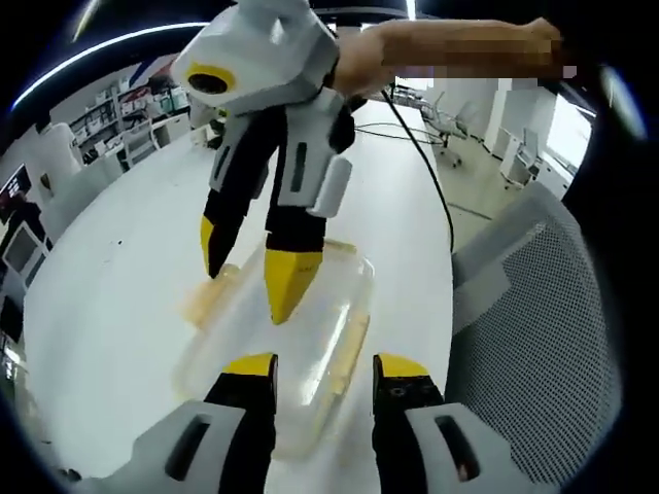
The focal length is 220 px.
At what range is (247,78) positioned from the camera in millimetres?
69

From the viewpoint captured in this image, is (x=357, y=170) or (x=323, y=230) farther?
(x=357, y=170)

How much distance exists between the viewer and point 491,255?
8.73 inches

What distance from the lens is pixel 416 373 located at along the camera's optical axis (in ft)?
0.271

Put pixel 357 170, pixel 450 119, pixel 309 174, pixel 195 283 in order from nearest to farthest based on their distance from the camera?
1. pixel 309 174
2. pixel 195 283
3. pixel 357 170
4. pixel 450 119

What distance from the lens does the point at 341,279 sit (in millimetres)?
252

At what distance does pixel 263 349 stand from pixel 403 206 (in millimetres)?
310

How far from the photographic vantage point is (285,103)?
9.5cm

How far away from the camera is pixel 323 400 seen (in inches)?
6.33

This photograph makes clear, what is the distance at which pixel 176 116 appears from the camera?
2.074 meters

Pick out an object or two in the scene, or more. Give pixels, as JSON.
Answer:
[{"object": "white table", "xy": [124, 287]}, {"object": "grey mesh chair", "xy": [535, 340]}, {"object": "clear plastic food container", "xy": [314, 309]}]

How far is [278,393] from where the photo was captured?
164mm

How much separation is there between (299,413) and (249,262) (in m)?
0.187

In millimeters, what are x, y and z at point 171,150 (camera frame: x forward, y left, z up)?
(675, 657, 442)

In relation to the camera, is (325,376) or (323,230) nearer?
(323,230)

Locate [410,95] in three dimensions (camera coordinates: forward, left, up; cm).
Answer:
(241.5, -125.0, 236.7)

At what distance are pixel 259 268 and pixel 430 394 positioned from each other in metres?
0.236

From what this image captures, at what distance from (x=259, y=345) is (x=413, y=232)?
259mm
